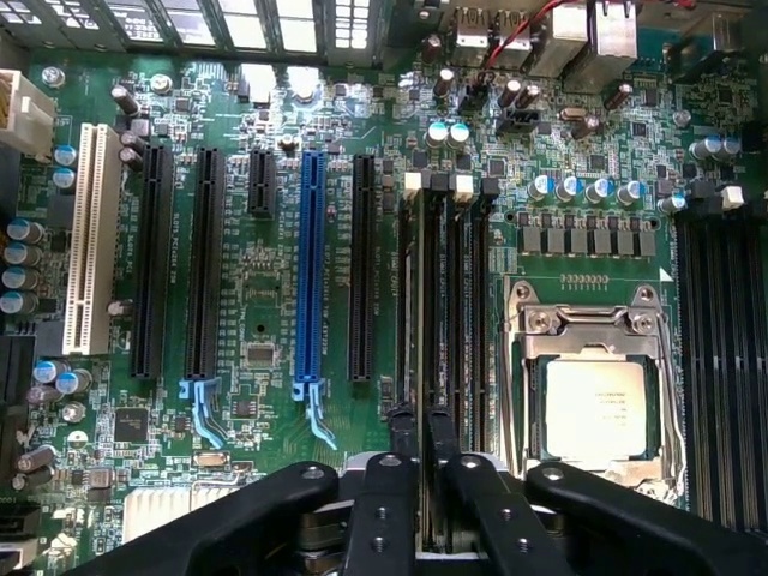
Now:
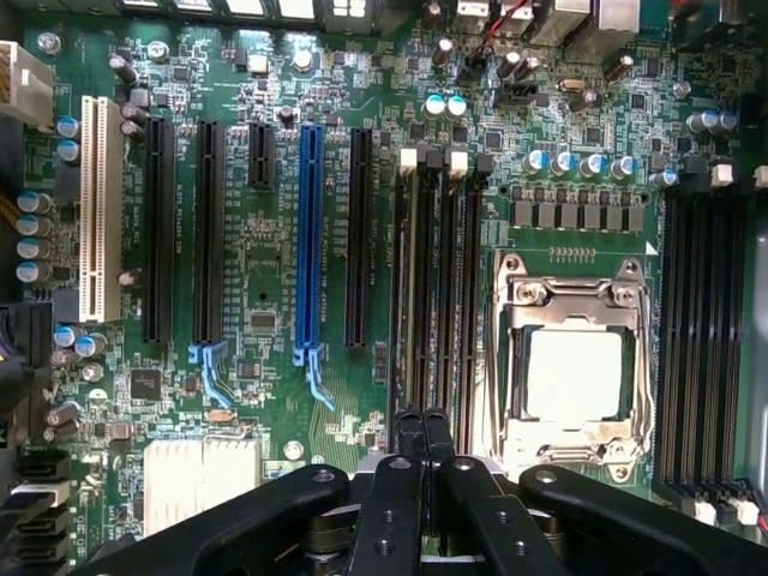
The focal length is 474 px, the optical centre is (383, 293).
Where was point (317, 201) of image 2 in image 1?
[318, 227]
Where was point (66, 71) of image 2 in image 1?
[68, 103]
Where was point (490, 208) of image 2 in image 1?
[496, 234]
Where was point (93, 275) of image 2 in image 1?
[80, 304]
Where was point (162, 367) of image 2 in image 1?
[150, 406]
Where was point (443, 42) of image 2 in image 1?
[444, 72]
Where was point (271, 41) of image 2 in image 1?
[274, 74]
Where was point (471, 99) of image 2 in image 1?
[473, 127]
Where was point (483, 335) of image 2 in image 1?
[495, 367]
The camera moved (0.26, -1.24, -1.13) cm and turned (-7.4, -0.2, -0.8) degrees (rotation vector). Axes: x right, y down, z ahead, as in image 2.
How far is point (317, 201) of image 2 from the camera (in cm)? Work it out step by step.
Match in image 1: (318, 227)
Lens distortion: small
With the camera's turn undone = (318, 227) rotated by (7.4, 0.2, 0.8) degrees = (319, 162)
Shift in y = 162 - 201 = -39 px
Pixels from centre = 162 - 293 = -131 px
Depth = (focal length * move down - pixels from centre * move ahead) / shift = (474 * (-1.24) - (-131) * (-1.13)) / (-39) = (-587.76 - 148.03) / (-39) = -735.79 / (-39) = 18.9 cm
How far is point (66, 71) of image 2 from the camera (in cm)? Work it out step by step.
Match in image 1: (68, 103)
Lens distortion: small
With the camera's turn undone = (68, 103) rotated by (7.4, 0.2, 0.8) degrees = (54, 23)
Shift in y = 23 - 71 = -48 px
Pixels from centre = 23 - 293 = -270 px
Depth = (focal length * move down - pixels from centre * move ahead) / shift = (474 * (-1.24) - (-270) * (-1.13)) / (-48) = (-587.76 - 305.1) / (-48) = -892.86 / (-48) = 18.6 cm
